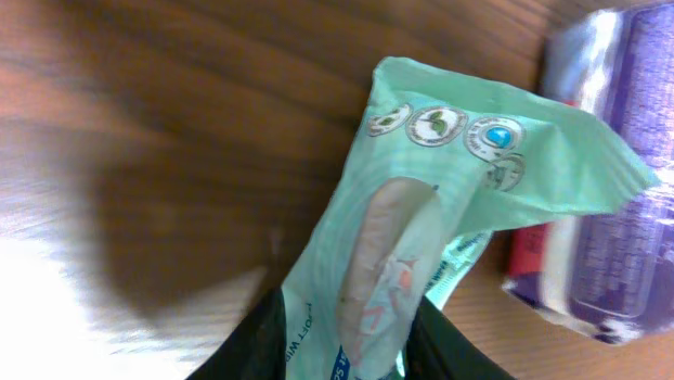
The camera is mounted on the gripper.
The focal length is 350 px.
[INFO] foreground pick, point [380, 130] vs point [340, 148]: Point [380, 130]
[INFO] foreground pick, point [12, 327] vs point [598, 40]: Point [12, 327]
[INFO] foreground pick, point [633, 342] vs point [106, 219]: Point [106, 219]
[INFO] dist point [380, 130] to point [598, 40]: 10.3cm
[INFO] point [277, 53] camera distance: 10.7cm
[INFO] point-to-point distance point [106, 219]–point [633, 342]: 31.8cm
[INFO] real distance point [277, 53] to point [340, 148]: 3.6cm
